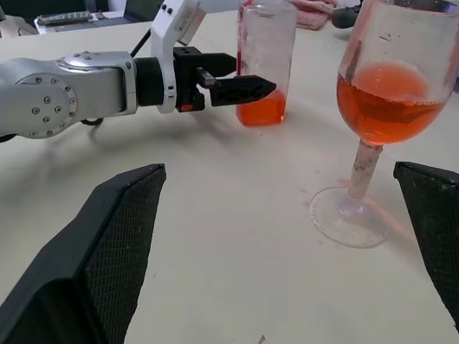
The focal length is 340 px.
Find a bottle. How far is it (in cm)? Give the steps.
Pixel: (267, 19)
Edges: (238, 49), (292, 50)
Size in the image = √((292 − 238)² + (50 − 49)²) = 54 px
Real size ≈ 5.6 cm
Depth = focal length × real size / size in the image = 340 × 5.6 / 54 = 35.3 cm
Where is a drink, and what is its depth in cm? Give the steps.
Pixel: (384, 107)
Edges: (343, 117), (428, 88)
Size in the image = √((428 − 343)² + (117 − 88)²) = 90 px
Real size ≈ 5.4 cm
Depth = focal length × real size / size in the image = 340 × 5.4 / 90 = 20.4 cm
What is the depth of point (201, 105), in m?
0.363
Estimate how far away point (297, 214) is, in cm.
28.1
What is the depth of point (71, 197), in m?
0.285
